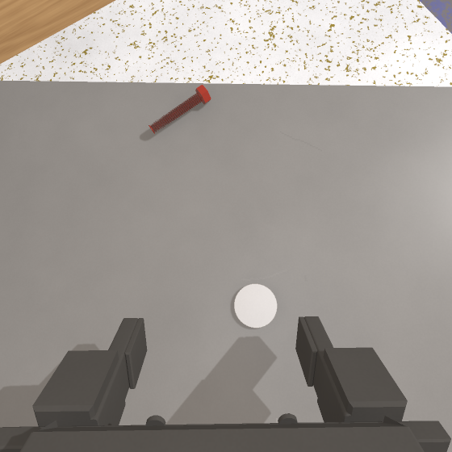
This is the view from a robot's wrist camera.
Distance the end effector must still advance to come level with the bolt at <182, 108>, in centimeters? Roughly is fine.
Approx. 8 cm.
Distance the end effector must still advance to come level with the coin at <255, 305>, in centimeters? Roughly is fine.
Approx. 2 cm.
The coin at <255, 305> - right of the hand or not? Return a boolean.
True
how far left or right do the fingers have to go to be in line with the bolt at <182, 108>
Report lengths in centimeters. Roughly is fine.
Left 2 cm.
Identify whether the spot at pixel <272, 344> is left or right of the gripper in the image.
Right.
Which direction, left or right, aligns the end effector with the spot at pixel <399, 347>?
Right.
